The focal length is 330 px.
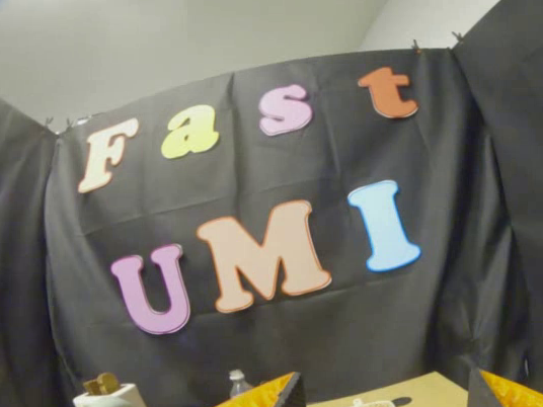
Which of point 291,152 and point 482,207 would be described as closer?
point 482,207

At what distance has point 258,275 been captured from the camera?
921mm

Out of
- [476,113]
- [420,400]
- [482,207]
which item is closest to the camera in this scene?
[420,400]

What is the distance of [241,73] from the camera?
4.262 ft

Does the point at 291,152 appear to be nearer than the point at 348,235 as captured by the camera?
No

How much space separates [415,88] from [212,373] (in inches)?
51.36

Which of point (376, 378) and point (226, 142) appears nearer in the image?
point (376, 378)

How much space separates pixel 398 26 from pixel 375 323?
7.061 ft

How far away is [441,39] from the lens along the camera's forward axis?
132.5cm

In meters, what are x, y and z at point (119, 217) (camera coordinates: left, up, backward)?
(0.555, -0.032, -1.097)

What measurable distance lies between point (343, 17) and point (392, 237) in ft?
8.272

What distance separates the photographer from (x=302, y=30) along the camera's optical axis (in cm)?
253.9

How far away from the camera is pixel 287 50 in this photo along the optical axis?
275.7 cm

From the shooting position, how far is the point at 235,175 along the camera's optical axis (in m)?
1.065

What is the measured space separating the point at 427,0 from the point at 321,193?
1.597m

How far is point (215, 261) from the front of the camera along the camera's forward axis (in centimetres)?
96.8

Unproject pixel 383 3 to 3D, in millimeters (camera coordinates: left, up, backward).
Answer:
(-727, 2031, -2277)

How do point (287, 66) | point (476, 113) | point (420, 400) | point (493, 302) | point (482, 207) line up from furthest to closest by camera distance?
1. point (287, 66)
2. point (476, 113)
3. point (482, 207)
4. point (493, 302)
5. point (420, 400)

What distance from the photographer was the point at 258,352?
2.821ft

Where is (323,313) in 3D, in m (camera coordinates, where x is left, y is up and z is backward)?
(-0.129, -0.336, -0.840)

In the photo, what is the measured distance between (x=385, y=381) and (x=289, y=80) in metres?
1.214

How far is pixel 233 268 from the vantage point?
94.6 centimetres

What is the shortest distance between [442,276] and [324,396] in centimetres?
50.5
